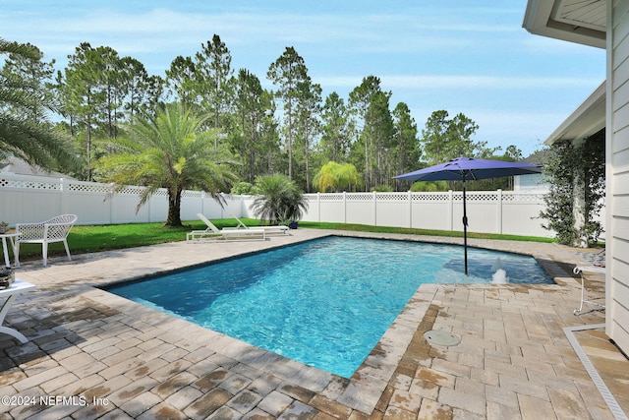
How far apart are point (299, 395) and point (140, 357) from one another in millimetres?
1495

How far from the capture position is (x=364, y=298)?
507 cm

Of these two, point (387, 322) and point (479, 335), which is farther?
point (387, 322)

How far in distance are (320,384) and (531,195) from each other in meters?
12.6

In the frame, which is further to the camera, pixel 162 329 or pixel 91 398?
pixel 162 329

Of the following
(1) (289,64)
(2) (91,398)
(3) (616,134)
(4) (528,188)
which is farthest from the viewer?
(1) (289,64)

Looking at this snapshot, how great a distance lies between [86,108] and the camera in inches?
868

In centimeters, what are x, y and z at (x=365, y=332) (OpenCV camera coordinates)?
(67, 162, 383)

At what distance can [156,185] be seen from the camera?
12.0m

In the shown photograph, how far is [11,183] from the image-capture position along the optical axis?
408 inches

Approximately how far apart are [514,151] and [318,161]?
3102 cm

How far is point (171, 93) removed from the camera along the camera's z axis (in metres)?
25.6

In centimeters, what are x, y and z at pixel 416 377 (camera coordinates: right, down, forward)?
(78, 128, 223)

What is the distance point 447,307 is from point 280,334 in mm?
2239

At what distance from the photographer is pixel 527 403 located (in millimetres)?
1915

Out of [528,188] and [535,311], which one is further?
[528,188]

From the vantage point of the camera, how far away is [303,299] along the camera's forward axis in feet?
16.6

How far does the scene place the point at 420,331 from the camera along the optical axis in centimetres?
307

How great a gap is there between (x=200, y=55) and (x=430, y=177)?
2310cm

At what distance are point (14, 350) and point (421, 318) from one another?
4.06 meters

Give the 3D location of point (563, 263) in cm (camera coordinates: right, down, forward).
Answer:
(563, 120, 657)

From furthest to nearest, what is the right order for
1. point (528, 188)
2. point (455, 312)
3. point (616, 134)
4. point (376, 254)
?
point (528, 188) → point (376, 254) → point (455, 312) → point (616, 134)

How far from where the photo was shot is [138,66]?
23.8 m
